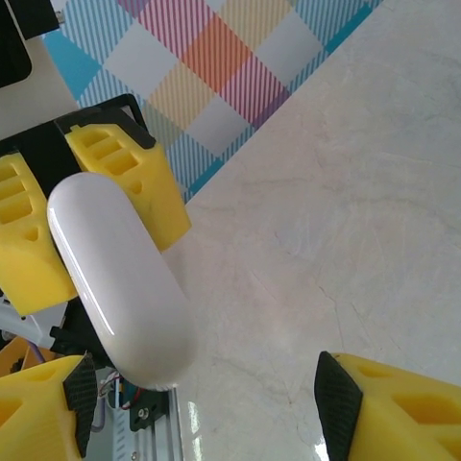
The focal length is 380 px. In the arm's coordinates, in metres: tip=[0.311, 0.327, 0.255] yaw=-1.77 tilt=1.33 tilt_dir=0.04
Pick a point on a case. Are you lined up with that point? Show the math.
Case: at (122, 279)
Spot straight below the gripper: (205, 374)
Offset right in the image ≈ 0.000 m
Offset up in the image ≈ 0.016 m
Image right, in the arm's axes = (cos(yaw), sin(yaw)) = (cos(-1.77), sin(-1.77)) = (-0.198, -0.980)
Image up, in the arm's axes = (-sin(yaw), cos(yaw)) = (0.980, -0.198)
Move = offset right × image right + offset up × image up = 0.000 × (-0.198, -0.980) + 0.016 × (0.980, -0.198) = (0.016, -0.003) m
New position = tip + move = (0.311, 0.327) + (0.016, -0.003) = (0.327, 0.324) m
Length of the move = √(0.016² + (-0.003)²) = 0.016 m
Lined up (within 0.02 m)? 0.016 < 0.02, so yes
